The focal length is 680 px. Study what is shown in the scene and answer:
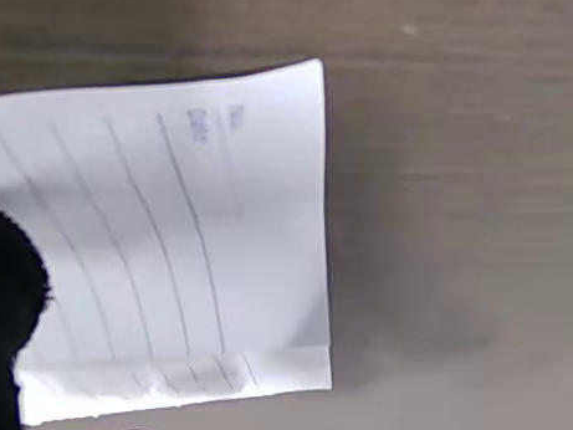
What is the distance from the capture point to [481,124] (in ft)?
0.341

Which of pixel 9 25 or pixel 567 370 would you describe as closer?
pixel 9 25

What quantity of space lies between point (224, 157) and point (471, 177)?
4.2cm

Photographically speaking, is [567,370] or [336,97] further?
[567,370]

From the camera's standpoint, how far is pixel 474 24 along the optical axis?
0.087 metres

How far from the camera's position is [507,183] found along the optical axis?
0.118 meters

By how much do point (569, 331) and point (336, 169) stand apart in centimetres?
11.0

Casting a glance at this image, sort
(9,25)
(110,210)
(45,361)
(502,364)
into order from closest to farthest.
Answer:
1. (9,25)
2. (110,210)
3. (45,361)
4. (502,364)

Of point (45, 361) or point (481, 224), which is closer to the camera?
point (481, 224)

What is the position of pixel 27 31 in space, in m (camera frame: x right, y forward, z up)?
(-0.030, 0.082, 0.021)

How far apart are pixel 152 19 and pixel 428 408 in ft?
0.629

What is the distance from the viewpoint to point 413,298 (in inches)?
6.16

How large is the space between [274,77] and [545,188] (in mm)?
58

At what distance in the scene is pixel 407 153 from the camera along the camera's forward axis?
0.356 feet

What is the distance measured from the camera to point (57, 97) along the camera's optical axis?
0.091 metres

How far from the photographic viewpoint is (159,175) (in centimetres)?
10.8

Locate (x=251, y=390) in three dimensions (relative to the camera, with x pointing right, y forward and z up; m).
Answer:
(-0.010, 0.204, -0.054)

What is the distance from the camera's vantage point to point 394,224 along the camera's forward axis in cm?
12.8

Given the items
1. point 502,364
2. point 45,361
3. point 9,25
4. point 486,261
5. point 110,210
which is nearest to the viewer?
point 9,25

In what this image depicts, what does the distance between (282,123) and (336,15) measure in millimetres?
21

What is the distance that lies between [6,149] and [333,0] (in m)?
0.052

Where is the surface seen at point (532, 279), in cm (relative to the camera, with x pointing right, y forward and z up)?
(5.6, 15.3, -1.5)

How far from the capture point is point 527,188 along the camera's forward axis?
0.120 m
